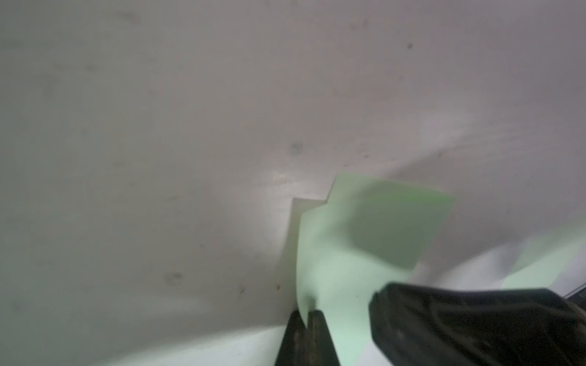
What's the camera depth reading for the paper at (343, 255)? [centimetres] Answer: 9.0 cm from the camera.
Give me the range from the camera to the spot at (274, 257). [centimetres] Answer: 7.9 cm or so.
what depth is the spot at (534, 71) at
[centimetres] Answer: I'd say 7.1 cm.
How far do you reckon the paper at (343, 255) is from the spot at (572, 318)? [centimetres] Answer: They're about 8.7 cm apart.
